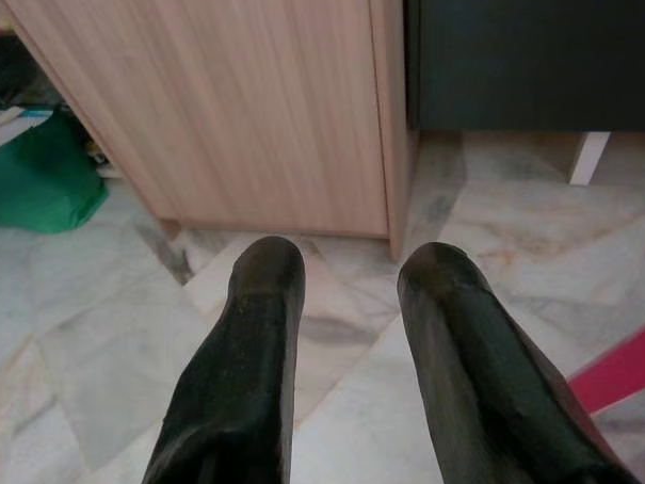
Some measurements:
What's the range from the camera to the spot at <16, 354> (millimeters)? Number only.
960
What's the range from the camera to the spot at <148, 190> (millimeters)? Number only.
937
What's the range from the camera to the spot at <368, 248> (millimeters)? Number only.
966
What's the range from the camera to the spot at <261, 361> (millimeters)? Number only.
61
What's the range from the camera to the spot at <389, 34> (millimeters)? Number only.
596
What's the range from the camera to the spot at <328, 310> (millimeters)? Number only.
886
